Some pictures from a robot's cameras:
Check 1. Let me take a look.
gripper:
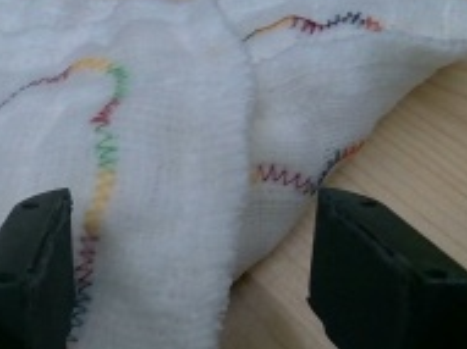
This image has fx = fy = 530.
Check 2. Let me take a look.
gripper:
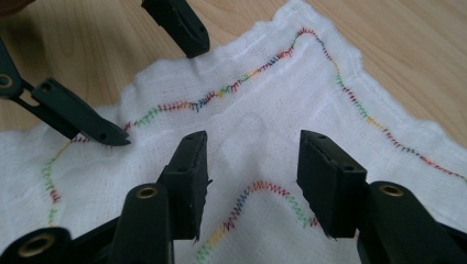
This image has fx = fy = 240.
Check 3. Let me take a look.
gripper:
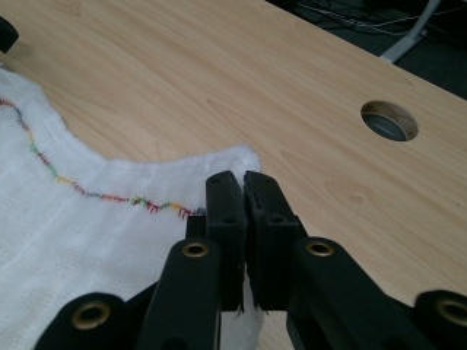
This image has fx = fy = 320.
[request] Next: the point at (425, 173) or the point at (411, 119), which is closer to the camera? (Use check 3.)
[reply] point at (425, 173)
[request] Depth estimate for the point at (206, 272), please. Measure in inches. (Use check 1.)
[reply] 3.9
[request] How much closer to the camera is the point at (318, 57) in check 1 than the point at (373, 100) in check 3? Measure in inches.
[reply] 6.3
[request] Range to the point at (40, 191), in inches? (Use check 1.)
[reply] 3.7
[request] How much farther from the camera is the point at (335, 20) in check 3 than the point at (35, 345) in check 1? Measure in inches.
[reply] 64.3
